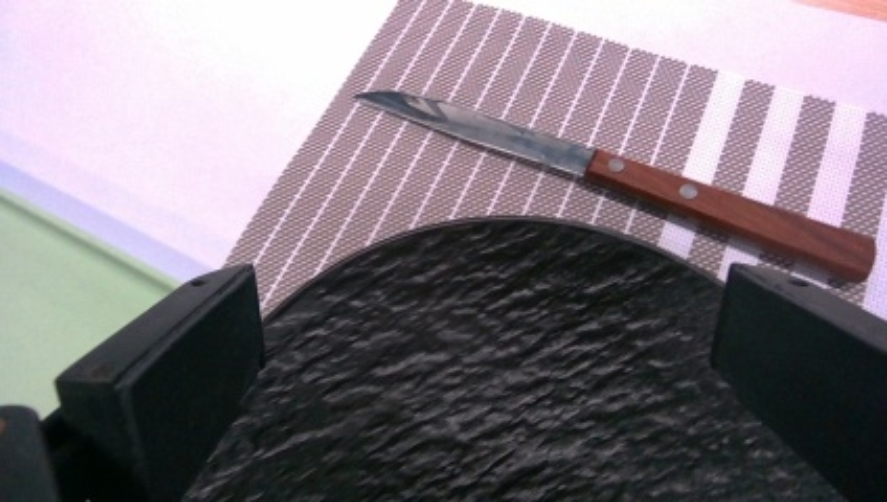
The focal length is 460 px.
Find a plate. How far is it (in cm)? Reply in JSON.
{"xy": [492, 367], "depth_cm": 14.4}
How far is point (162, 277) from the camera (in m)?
0.174
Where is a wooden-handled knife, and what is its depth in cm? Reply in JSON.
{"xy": [628, 178], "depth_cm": 16.8}
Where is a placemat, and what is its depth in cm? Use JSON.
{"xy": [346, 178], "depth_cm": 19.3}
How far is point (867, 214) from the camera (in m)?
0.164
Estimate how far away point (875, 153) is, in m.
0.172
